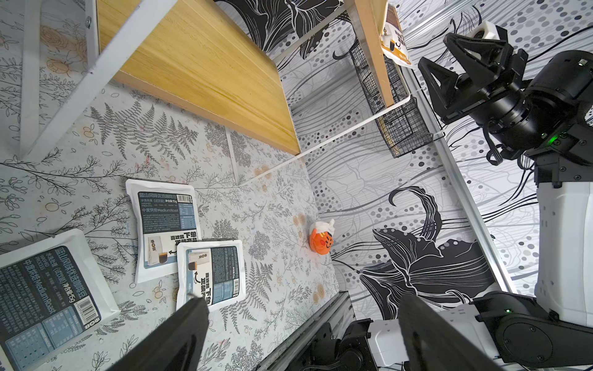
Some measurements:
more distant: the spot at pixel <254, 154> or the spot at pixel <533, 354>: the spot at pixel <254, 154>
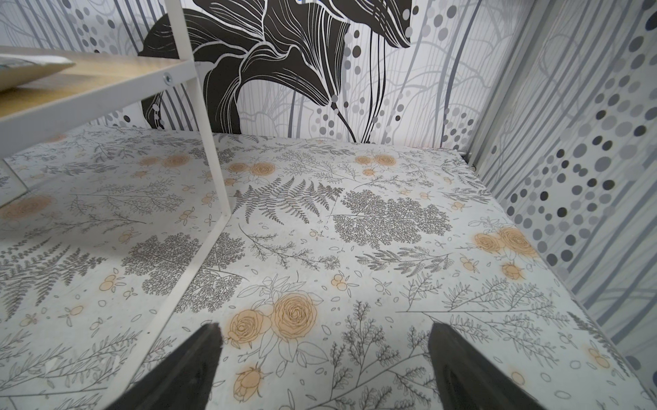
more distant: the spot at pixel <592, 168> or the spot at pixel <517, 154>: the spot at pixel <517, 154>
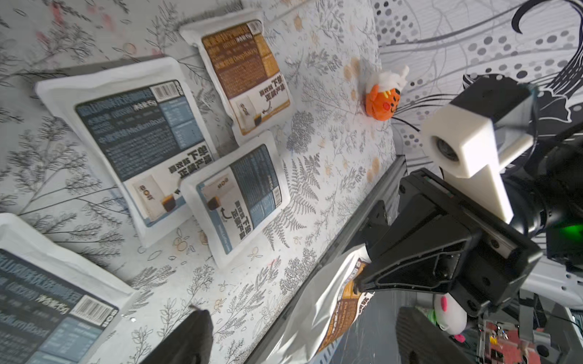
more distant: the spot at pixel <144, 101> or the spot at pixel <433, 241>: the spot at pixel <144, 101>
